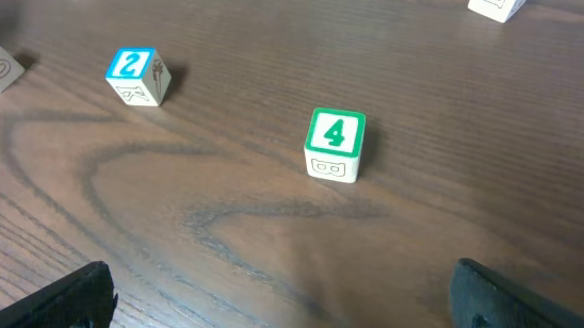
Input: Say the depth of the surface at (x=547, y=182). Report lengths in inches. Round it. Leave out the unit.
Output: 8
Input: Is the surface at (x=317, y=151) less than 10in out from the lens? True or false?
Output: true
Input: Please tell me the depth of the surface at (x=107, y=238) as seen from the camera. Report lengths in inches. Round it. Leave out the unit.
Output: 8
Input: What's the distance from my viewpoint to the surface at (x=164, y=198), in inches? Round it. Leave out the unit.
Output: 8
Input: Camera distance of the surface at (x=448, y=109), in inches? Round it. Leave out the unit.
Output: 9
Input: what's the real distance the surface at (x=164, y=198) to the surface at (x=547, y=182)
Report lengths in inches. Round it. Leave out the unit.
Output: 9
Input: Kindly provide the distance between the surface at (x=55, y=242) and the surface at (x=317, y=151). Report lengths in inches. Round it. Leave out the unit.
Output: 7
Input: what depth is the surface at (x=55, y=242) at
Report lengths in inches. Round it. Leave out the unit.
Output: 8
